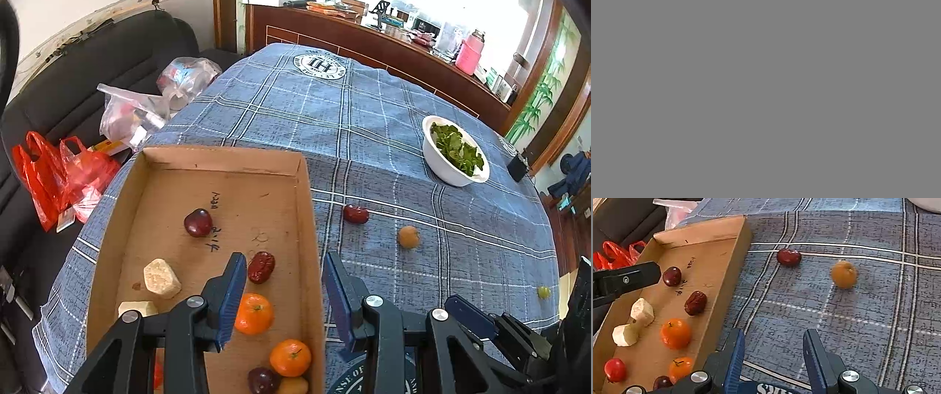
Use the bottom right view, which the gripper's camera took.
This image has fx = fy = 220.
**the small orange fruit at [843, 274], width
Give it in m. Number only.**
0.027

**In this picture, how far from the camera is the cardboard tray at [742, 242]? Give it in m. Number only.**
0.279

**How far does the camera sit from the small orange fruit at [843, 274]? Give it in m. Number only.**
0.199

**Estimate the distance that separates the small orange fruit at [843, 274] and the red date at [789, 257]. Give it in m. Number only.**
0.070

